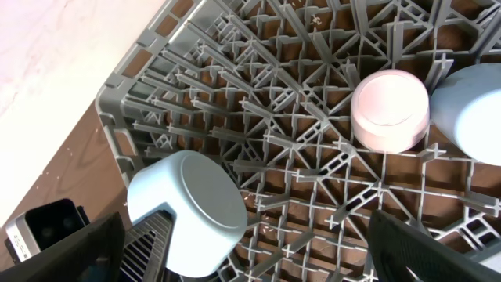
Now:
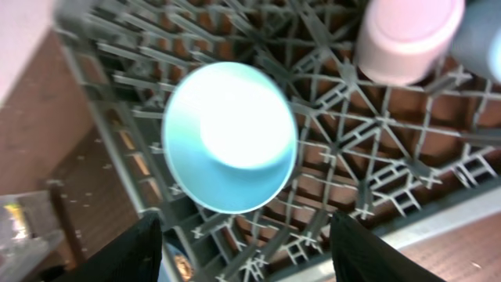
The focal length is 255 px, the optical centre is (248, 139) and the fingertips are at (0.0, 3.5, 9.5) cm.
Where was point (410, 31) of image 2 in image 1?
[388, 118]
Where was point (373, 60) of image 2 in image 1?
[363, 136]
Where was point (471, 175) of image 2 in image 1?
[476, 236]
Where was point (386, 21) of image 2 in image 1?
[367, 110]
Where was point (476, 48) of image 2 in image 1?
[446, 126]
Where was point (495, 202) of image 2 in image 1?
out of view
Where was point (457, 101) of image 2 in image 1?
[451, 164]
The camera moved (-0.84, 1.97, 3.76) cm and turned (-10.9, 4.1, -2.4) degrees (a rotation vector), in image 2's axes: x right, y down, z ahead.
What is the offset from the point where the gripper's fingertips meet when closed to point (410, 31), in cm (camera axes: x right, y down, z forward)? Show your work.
In image 1: (388, 118)
Lens distortion: small
Without the rotation = (388, 118) rotated by (10.9, -4.1, 2.4) degrees = (371, 75)
Shift in y = 75 - 31 = 44 px
Pixels from centre = 75 - 139 = -64 px
Depth = (focal length * move down - pixels from centre * move ahead) / shift = (255 * 1.97 - (-64) * 3.76) / 44 = (502.35 - (-240.64)) / 44 = 742.99 / 44 = 16.9 cm
Right of the camera ~ 10.9 cm
Down from the camera ~ -7.2 cm
From the fingertips = (right, down, depth) - fingertips = (10.9, -7.2, 16.9) - (0.0, 3.5, 9.5) = (10.9, -10.7, 7.4) cm
Between the fingers? no
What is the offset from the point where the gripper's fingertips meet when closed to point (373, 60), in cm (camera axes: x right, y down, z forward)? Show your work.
In image 1: (363, 136)
Lens distortion: small
Without the rotation = (363, 136) rotated by (10.9, -4.1, 2.4) degrees = (345, 92)
Shift in y = 92 - 60 = 32 px
Pixels from centre = 92 - 139 = -47 px
Depth = (focal length * move down - pixels from centre * move ahead) / shift = (255 * 1.97 - (-47) * 3.76) / 32 = (502.35 - (-176.72)) / 32 = 679.07 / 32 = 21.2 cm
Right of the camera = (x - centre x) * depth / focal length = (373 - 248) * 21.2 / 255 = 10.4 cm
Down from the camera = (y - centre y) * depth / focal length = (60 - 139) * 21.2 / 255 = -6.6 cm
From the fingertips = (right, down, depth) - fingertips = (10.4, -6.6, 21.2) - (0.0, 3.5, 9.5) = (10.4, -10.1, 11.7) cm
Between the fingers? no
